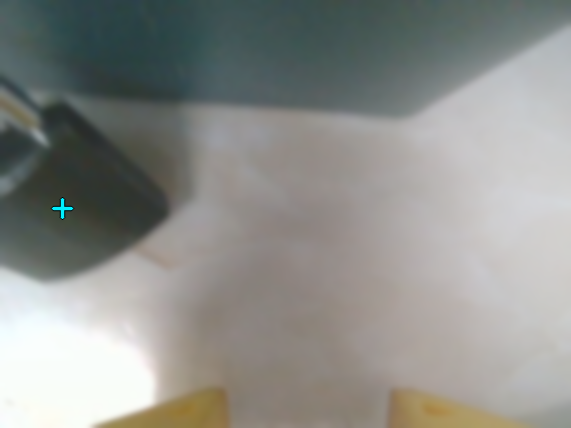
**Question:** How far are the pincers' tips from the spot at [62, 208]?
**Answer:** 6.5 centimeters, roughly.

